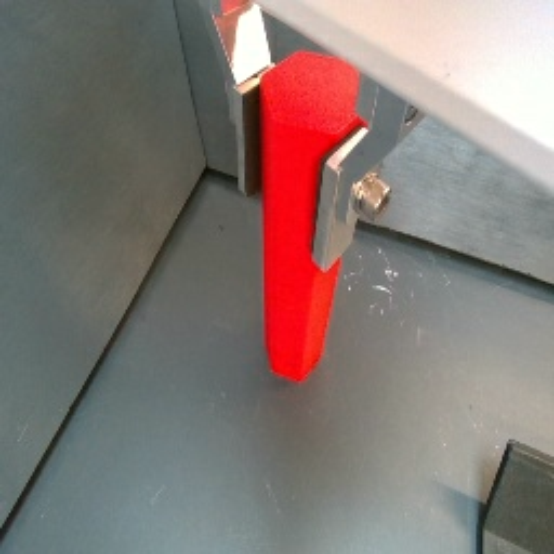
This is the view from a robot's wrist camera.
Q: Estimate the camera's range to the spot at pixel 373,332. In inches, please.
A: It's roughly 9.8 inches from the lens.
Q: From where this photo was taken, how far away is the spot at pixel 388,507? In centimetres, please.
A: Maybe 19.6 centimetres.
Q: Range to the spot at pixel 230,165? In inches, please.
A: The camera is 12.5 inches from the spot at pixel 230,165.
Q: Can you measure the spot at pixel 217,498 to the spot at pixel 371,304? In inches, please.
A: Estimated: 5.9 inches.
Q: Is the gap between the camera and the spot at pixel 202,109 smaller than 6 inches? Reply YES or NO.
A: NO
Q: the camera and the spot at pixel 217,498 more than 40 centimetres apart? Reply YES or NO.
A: NO
